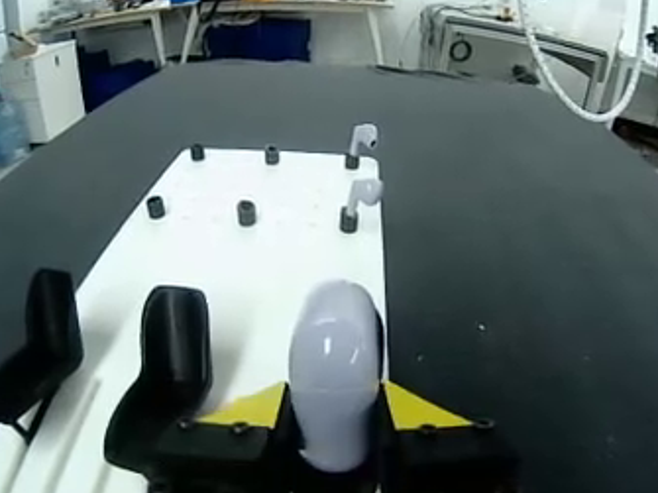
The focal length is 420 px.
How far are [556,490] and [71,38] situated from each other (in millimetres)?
3723

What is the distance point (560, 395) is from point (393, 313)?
9.3cm

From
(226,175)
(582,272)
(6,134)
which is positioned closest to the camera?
(582,272)

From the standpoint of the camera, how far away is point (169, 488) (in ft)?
0.216

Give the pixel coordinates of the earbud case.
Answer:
[336,346]

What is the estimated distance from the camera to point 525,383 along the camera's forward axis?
168 millimetres

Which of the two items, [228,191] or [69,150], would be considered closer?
[228,191]

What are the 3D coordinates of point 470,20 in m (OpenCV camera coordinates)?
(0.755, -1.210, 1.896)

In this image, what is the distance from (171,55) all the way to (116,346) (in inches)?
122.02

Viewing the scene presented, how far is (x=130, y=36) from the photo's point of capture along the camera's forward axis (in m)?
2.677

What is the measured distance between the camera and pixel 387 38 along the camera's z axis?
8.799 ft

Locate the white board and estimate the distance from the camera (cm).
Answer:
(295, 191), 27.8 cm

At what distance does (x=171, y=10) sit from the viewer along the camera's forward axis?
8.024 ft

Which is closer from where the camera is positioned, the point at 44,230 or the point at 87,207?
the point at 44,230

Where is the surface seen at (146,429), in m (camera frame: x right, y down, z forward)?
(-0.059, 0.059, 0.115)

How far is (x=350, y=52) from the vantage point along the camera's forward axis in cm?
282.1

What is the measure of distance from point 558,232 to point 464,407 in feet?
0.555

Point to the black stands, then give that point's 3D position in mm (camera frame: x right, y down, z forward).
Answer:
(173, 346), at (-54, 35, 136)

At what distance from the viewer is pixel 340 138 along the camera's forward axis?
1.224 ft

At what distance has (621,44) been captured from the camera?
2239mm
